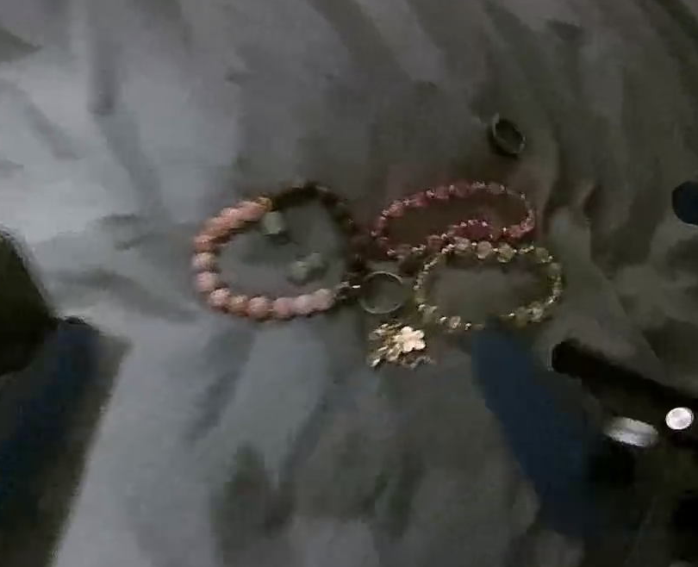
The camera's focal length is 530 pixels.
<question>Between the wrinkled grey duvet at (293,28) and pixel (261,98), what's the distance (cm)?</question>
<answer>5.1 cm</answer>
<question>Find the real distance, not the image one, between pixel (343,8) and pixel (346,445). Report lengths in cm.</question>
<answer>21.8 cm</answer>
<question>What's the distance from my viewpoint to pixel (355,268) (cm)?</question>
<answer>21.9 cm</answer>
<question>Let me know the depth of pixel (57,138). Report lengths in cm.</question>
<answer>19.9 cm</answer>
